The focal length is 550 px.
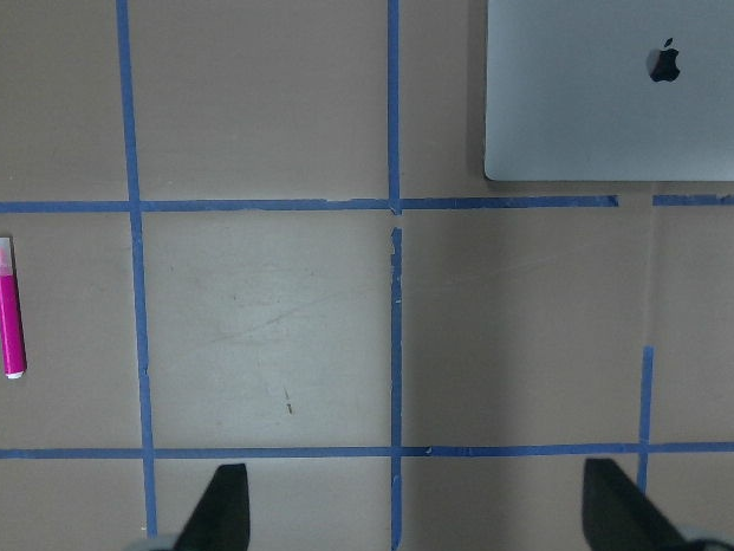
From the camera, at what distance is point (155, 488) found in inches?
21.17

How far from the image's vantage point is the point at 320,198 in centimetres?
50.2

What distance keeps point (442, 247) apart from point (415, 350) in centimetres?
10.1

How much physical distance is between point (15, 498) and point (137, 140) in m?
0.372

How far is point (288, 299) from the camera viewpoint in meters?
0.514

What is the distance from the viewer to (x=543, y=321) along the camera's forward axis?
51.5 centimetres

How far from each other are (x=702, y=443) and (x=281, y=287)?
434 millimetres

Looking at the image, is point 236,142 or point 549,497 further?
point 549,497

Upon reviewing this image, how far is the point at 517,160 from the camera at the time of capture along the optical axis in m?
0.487

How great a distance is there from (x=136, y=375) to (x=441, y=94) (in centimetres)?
38.7

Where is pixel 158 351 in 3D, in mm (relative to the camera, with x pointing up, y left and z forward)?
(-72, 197, 521)

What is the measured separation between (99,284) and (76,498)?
21.6cm

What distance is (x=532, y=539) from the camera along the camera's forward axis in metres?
0.543

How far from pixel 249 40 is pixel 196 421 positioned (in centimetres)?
35.6

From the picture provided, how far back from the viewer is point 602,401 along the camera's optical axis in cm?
52.4

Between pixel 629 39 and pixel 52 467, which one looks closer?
pixel 629 39

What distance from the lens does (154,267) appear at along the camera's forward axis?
51.1 cm

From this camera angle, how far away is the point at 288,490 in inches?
21.17

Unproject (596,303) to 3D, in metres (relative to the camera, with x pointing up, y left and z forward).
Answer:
(-0.026, -0.215, 0.512)

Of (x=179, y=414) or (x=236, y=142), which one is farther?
(x=179, y=414)

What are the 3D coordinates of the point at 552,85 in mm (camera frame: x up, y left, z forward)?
(166, -163, 480)
